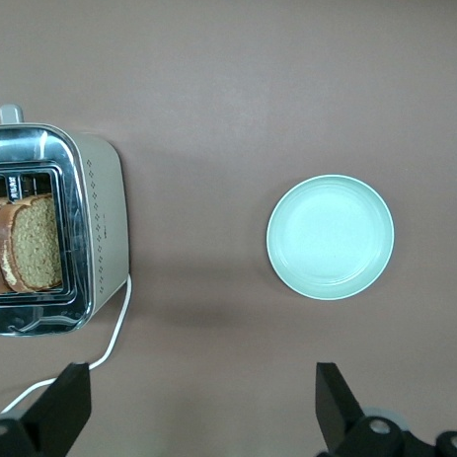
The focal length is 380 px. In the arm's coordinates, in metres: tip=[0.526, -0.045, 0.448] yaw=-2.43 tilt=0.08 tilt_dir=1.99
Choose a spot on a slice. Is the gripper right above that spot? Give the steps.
Slice: pixel (26, 234)
Where the gripper would land: (228, 216)
Error right in the image ≈ -0.214 m
Error up in the image ≈ 0.013 m (as if seen from straight overhead; perspective puts the point's pixel below the landing spot)
Image right, in the arm's axes = (cos(yaw), sin(yaw)) = (cos(-2.43), sin(-2.43)) = (-0.757, -0.653)
Image up, in the arm's axes = (-sin(yaw), cos(yaw)) = (0.653, -0.757)
Move = error right * image right + error up * image up = -0.214 * (-0.757, -0.653) + 0.013 * (0.653, -0.757) = (0.170, 0.130) m
Goal = tip + move = (0.526, -0.045) + (0.170, 0.130) = (0.696, 0.085) m
Distance to move = sqrt(0.170^2 + 0.130^2) = 0.214 m
Lined up (within 0.02 m)? 0.214 >= 0.02, so no
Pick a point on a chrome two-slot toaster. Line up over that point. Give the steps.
Chrome two-slot toaster: pixel (13, 161)
Where the gripper would land: (228, 216)
Error right in the image ≈ -0.234 m
Error up in the image ≈ 0.093 m
Image right, in the arm's axes = (cos(yaw), sin(yaw)) = (cos(-2.43), sin(-2.43)) = (-0.757, -0.653)
Image up, in the arm's axes = (-sin(yaw), cos(yaw)) = (0.653, -0.757)
Move = error right * image right + error up * image up = -0.234 * (-0.757, -0.653) + 0.093 * (0.653, -0.757) = (0.238, 0.082) m
Goal = tip + move = (0.526, -0.045) + (0.238, 0.082) = (0.764, 0.037) m
Distance to move = sqrt(0.238^2 + 0.082^2) = 0.252 m
Lined up before the move (within 0.02 m)? 0.252 >= 0.02, so no
